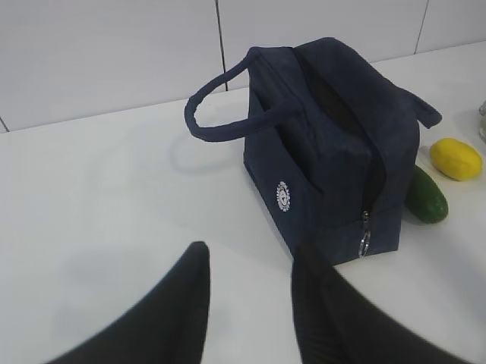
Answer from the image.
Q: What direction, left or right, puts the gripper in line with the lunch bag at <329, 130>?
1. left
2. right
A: 2
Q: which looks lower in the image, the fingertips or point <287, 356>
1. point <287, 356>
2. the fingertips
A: 1
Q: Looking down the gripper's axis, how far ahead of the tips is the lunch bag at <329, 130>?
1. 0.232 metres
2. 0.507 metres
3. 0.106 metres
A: 1
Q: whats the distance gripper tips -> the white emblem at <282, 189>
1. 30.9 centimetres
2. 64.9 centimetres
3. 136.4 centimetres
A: 1
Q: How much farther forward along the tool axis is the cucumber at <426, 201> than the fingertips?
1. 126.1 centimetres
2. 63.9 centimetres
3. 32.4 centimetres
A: 3
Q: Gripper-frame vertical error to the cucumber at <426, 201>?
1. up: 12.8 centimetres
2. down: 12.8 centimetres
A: 2
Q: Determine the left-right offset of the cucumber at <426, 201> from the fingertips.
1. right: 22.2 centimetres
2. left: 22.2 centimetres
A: 1
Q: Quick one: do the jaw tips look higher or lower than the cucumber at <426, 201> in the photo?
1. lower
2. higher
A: 1
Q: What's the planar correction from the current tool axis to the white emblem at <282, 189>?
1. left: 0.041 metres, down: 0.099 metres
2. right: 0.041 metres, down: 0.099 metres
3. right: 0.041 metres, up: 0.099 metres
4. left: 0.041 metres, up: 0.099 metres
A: 2
